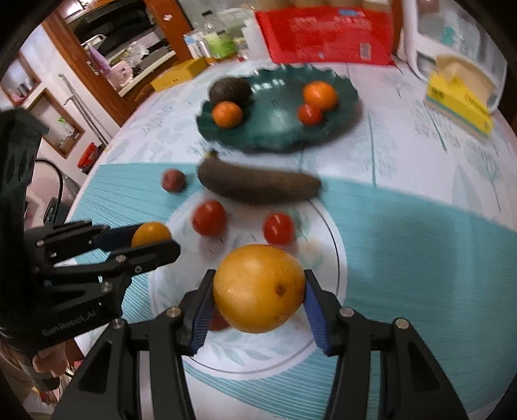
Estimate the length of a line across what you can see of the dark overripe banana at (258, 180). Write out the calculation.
True size ≈ 3.7 cm
Opposite edges: (252, 205), (262, 167)
Apparent size = √((262 - 252)² + (205 - 167)²) = 39 px
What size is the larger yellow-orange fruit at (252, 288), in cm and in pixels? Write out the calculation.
True size ≈ 4.8 cm
Opposite edges: (212, 288), (305, 288)
Apparent size = 305 - 212 = 93 px
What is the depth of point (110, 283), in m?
0.077
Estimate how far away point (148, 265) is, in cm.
10.6
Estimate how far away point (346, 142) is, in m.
0.201
